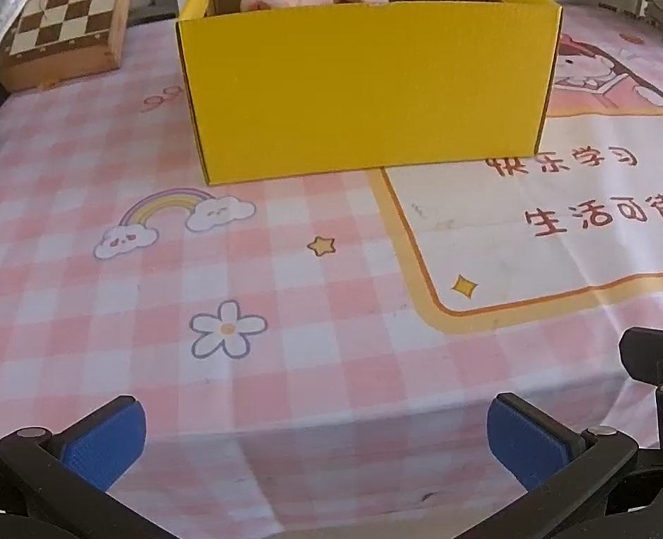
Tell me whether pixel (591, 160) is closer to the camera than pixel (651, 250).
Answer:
no
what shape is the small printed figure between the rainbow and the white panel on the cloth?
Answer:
It's a five-pointed star with rounded tips.
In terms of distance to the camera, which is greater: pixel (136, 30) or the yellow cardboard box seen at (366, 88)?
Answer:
pixel (136, 30)
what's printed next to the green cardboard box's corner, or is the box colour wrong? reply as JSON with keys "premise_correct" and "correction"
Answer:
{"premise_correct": false, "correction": "The cardboard box is yellow, not green."}
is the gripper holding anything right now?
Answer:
No, the jaws are open with nothing between them.
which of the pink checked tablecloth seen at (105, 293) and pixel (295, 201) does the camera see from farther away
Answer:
pixel (295, 201)
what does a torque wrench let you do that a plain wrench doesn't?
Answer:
It lets you tighten a fastener to a specific set torque.
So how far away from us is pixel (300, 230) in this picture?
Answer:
roughly 313 millimeters
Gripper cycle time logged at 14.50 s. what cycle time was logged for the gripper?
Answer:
The logged gripper cycle time was 14.50 s.
